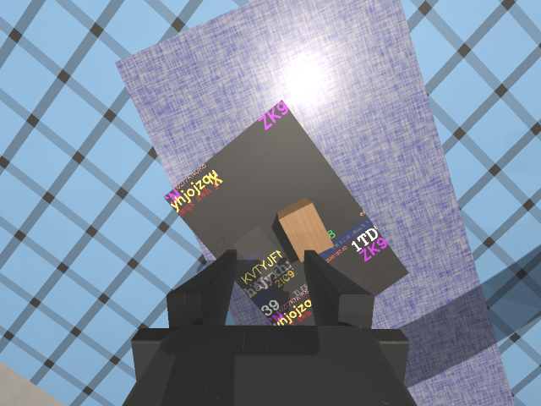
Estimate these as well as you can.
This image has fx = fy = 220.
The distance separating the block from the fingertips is 5.3 cm.
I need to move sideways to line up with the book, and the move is 1.9 cm left.
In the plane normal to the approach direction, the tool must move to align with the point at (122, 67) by 14.2 cm left and 15.3 cm up.
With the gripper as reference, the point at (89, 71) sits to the left.
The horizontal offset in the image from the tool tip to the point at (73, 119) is 19.6 cm left.
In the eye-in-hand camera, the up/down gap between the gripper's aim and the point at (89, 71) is 14.9 cm up.
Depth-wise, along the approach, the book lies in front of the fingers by 7.9 cm.
